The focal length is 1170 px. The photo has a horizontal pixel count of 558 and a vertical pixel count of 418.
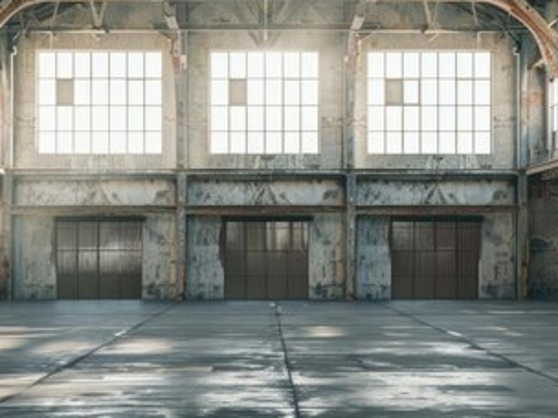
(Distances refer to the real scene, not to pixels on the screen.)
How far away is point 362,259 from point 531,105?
716cm

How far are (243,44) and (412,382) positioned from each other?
2491 centimetres

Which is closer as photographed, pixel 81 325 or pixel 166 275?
pixel 81 325

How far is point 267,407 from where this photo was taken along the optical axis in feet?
36.4

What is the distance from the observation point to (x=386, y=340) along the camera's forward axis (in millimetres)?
19959

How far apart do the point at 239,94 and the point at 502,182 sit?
28.7ft

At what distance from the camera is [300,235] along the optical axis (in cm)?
3745

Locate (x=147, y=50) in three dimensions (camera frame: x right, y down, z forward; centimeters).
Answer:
(-414, -501, 3696)

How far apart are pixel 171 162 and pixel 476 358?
21.5 metres

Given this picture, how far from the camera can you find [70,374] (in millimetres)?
14121

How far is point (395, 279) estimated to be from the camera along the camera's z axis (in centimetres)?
3756

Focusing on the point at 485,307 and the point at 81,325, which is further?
the point at 485,307

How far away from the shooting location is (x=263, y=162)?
3705cm

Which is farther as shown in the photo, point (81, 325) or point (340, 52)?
point (340, 52)

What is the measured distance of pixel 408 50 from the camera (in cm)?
3725

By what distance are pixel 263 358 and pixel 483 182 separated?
21.9 meters

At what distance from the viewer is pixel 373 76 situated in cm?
3721

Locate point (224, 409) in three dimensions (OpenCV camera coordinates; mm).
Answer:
(-506, 1875, 10958)

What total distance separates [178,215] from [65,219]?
3795mm

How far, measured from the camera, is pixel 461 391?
12505 millimetres

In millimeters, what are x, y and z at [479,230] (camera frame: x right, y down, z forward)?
(6424, 674, 37619)
